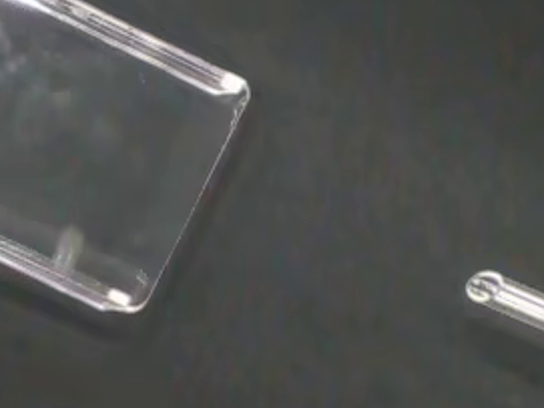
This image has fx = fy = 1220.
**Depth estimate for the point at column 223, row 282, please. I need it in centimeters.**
40.9 cm

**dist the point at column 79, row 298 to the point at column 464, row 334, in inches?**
5.1 in

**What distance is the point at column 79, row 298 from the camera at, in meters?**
0.395 m

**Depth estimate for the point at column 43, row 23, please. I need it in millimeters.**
430 mm

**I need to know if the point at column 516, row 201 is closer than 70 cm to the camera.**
Yes

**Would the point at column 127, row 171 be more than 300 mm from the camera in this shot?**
Yes

